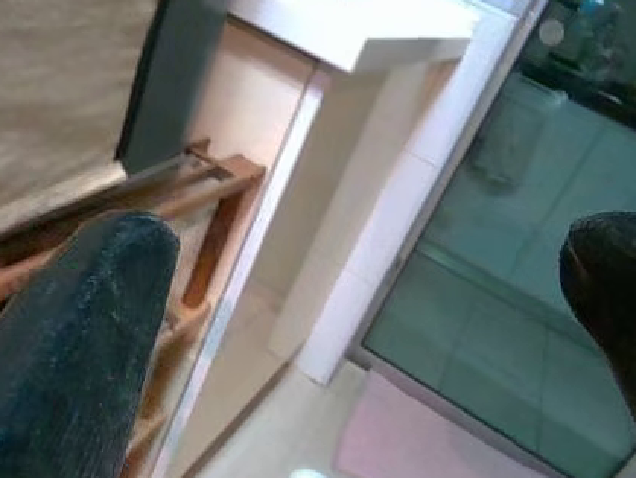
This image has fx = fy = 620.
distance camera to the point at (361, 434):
120.8 cm
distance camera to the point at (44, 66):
30.5 cm
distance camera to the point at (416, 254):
129.9 cm
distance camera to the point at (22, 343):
6.4 cm
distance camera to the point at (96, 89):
35.4 cm
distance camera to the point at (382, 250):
114.2 cm
